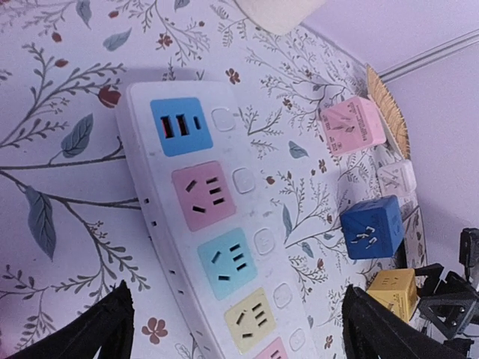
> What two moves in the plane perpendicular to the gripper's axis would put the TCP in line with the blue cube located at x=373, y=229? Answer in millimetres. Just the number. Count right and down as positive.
(+149, +74)
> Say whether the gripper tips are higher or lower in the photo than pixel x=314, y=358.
higher
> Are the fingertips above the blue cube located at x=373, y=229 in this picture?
no
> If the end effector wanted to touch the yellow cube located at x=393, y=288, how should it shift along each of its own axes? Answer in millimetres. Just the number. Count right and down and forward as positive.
(+201, +158, +116)
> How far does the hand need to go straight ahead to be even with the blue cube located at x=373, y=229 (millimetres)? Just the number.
138
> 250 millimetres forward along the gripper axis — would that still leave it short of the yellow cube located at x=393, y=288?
no
